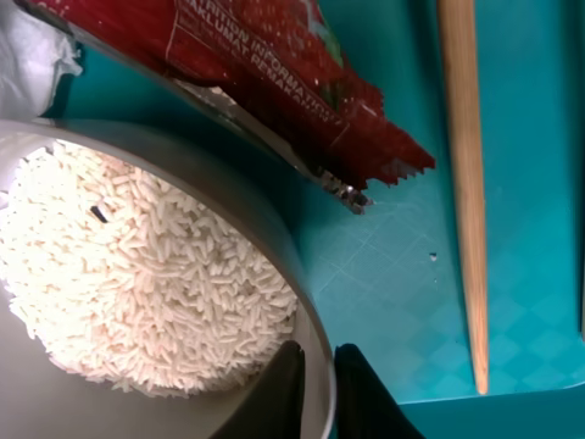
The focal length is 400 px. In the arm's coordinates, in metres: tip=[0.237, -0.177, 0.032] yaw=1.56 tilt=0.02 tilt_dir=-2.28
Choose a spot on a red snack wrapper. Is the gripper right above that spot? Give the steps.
Red snack wrapper: at (255, 48)
Spot straight below the gripper: (320, 273)
Gap right in the image ≈ -0.013 m
Gap up in the image ≈ 0.069 m
Image right, in the arm's axes = (cos(yaw), sin(yaw)) = (cos(1.56), sin(1.56)) = (0.011, 1.000)
Image up, in the arm's axes = (-sin(yaw), cos(yaw)) = (-1.000, 0.011)
Move = gap right × image right + gap up × image up = -0.013 × (0.011, 1.000) + 0.069 × (-1.000, 0.011) = (-0.069, -0.012) m
New position = tip + move = (0.237, -0.177) + (-0.069, -0.012) = (0.168, -0.189) m
Distance to move = √((-0.069)² + (-0.012)²) = 0.070 m
Lined up (within 0.02 m)? 0.070 ≥ 0.02, so no
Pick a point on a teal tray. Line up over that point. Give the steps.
Teal tray: at (388, 293)
Spot straight below the gripper: (320, 273)
Gap right in the image ≈ 0.022 m
Gap up in the image ≈ -0.008 m
Image right, in the arm's axes = (cos(yaw), sin(yaw)) = (cos(1.56), sin(1.56)) = (0.011, 1.000)
Image up, in the arm's axes = (-sin(yaw), cos(yaw)) = (-1.000, 0.011)
Move = gap right × image right + gap up × image up = 0.022 × (0.011, 1.000) + (-0.008) × (-1.000, 0.011) = (0.008, 0.022) m
New position = tip + move = (0.237, -0.177) + (0.008, 0.022) = (0.245, -0.155) m
Distance to move = √(0.008² + 0.022²) = 0.023 m
Lined up already (within 0.02 m)? 0.023 ≥ 0.02, so no
